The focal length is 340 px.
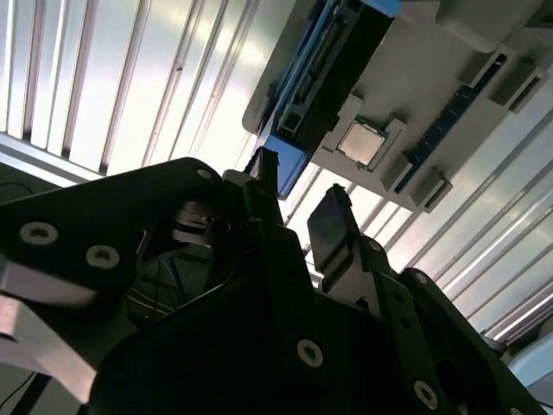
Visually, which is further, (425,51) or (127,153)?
(127,153)

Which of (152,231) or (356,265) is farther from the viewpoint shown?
(356,265)

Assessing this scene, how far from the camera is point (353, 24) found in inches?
5.61

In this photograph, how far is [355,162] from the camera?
0.325m

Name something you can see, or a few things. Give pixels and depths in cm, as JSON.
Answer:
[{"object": "disk", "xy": [315, 82], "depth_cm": 15.6}]

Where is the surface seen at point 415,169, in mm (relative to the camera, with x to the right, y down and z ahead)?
(125, -31, 305)

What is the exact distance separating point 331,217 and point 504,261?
35.6 centimetres

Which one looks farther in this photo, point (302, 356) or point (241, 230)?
point (241, 230)

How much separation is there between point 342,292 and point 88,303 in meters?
0.079

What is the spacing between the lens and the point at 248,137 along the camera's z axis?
33.2 cm

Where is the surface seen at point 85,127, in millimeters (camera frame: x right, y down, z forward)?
(-187, -76, 335)

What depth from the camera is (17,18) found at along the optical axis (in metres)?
0.286

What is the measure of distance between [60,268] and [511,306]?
0.514 m

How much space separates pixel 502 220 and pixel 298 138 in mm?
308

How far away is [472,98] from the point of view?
0.894 ft

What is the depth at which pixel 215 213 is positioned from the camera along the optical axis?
10.8 cm

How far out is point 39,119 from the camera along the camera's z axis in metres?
0.333

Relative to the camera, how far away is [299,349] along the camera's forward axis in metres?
0.067
